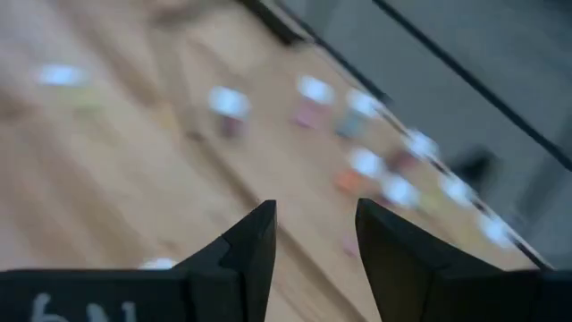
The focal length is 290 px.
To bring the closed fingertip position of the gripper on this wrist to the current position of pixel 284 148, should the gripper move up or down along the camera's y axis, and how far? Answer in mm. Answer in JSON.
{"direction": "up", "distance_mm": 35}

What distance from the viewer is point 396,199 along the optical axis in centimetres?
34.5

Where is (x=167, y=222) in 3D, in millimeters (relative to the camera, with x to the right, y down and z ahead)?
(-139, 66, 325)

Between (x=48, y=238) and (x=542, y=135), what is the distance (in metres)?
2.272

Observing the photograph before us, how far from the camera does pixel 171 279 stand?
35 mm

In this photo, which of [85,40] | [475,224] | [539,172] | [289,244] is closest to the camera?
[289,244]

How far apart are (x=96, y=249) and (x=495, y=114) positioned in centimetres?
201.5

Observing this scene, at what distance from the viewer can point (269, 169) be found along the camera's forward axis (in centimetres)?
32.8

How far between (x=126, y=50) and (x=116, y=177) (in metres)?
0.183

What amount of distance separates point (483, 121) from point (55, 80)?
1.910m

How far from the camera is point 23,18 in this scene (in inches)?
14.85

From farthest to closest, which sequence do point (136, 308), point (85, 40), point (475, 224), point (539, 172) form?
point (539, 172), point (85, 40), point (475, 224), point (136, 308)

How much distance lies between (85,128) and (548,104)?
95.52 inches

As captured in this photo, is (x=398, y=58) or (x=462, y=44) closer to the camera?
(x=398, y=58)

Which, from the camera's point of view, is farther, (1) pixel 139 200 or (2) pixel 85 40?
(2) pixel 85 40

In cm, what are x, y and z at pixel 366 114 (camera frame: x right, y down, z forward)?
(10.1, -6.5, 38.4)

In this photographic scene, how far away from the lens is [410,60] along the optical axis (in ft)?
5.585

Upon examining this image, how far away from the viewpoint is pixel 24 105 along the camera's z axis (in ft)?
1.107

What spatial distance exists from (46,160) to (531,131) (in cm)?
221.3

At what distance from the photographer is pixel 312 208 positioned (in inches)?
12.67

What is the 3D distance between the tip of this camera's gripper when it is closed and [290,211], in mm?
209

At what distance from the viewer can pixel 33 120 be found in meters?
0.334

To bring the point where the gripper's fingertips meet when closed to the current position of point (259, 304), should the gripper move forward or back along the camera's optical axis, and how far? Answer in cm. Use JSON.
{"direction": "back", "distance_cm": 3.1}

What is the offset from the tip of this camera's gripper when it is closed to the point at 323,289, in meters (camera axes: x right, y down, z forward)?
(0.023, 0.111, 0.188)

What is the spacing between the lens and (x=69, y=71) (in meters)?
0.365

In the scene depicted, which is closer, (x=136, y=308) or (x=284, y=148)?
(x=136, y=308)

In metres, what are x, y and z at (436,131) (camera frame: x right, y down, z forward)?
(0.781, -0.168, 1.546)
